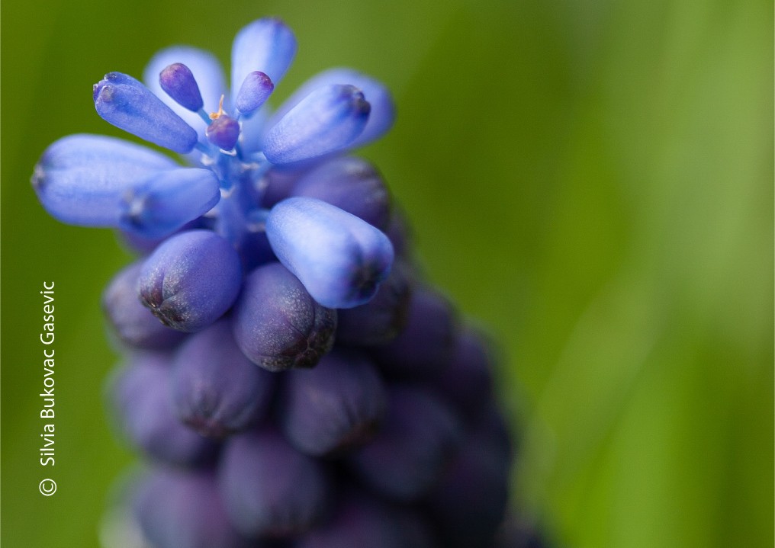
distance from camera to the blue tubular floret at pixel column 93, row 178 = 51 millimeters.
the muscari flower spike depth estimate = 51 millimeters.
